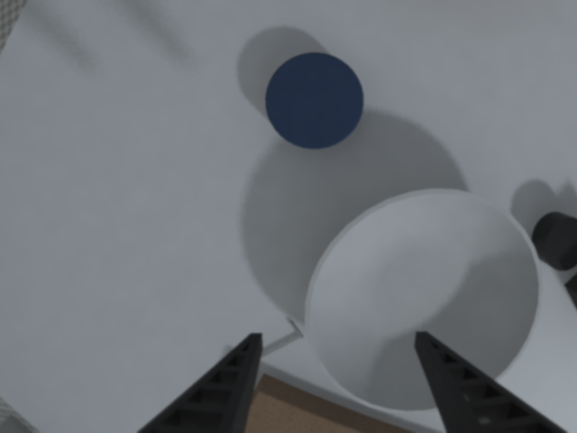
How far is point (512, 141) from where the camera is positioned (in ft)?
0.749

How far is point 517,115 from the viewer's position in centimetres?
22.4

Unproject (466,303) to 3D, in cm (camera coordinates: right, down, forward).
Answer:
(12.3, 6.1, 24.8)

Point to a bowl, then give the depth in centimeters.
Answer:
(421, 284), 24.9 centimeters

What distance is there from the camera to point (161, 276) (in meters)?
0.273

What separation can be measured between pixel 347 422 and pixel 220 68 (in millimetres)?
265

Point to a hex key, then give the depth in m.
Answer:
[286,342], 0.270 m

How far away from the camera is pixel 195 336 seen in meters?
0.280

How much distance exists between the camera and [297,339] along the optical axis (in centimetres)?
27.1

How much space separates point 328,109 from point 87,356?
282 mm

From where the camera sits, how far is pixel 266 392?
0.257 meters

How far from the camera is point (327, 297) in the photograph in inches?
9.41

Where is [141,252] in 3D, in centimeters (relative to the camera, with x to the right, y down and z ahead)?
(-10.7, 2.6, 27.1)

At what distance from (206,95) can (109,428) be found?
12.39 inches

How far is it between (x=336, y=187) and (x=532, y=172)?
0.449 ft

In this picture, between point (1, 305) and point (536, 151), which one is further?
point (1, 305)

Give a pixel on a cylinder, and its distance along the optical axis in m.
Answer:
(560,240), 0.216 m

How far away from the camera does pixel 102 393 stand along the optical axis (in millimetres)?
305
